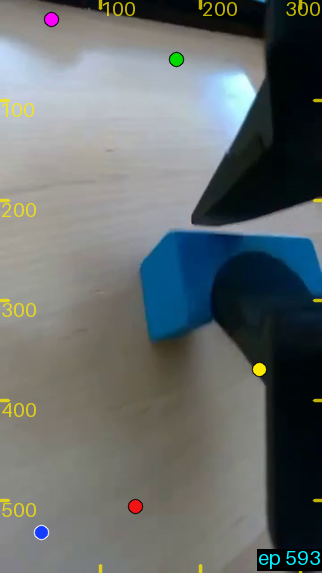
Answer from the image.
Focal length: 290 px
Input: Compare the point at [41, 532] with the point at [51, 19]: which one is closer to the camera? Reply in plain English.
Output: I'd say the point at [41, 532].
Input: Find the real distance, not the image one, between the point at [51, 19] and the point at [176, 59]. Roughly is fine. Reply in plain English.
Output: It's about 7 centimeters.
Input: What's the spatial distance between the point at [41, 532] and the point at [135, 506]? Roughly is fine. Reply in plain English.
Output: Just about 3 centimeters.
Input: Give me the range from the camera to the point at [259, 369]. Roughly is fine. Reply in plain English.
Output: 6 centimeters or so.
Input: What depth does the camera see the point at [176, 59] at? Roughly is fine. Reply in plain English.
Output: Around 17 centimeters.
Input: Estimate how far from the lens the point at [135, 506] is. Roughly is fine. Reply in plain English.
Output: I'd estimate 9 centimeters.
